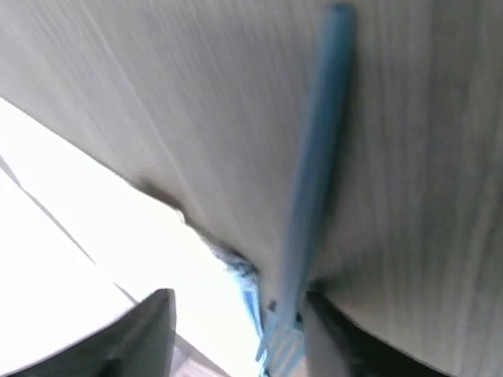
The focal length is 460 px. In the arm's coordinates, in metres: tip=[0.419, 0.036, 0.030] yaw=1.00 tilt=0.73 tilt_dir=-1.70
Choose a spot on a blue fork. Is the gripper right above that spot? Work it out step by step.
Blue fork: pixel (312, 191)
Going straight down, the gripper lands at: (270, 263)
Offset right in the image: about 0.008 m
Offset up in the image: about 0.058 m
Image right, in the arm's axes = (cos(yaw), sin(yaw)) = (cos(1.00), sin(1.00)) = (0.540, 0.841)
Image up, in the arm's axes = (-sin(yaw), cos(yaw)) = (-0.841, 0.540)
Move = offset right * image right + offset up * image up = 0.008 * (0.540, 0.841) + 0.058 * (-0.841, 0.540) = (-0.044, 0.038) m
Goal = tip + move = (0.419, 0.036) + (-0.044, 0.038) = (0.375, 0.074) m
Length of the move = sqrt((-0.044)^2 + 0.038^2) = 0.058 m
Lined up (within 0.02 m)? 0.058 >= 0.02, so no
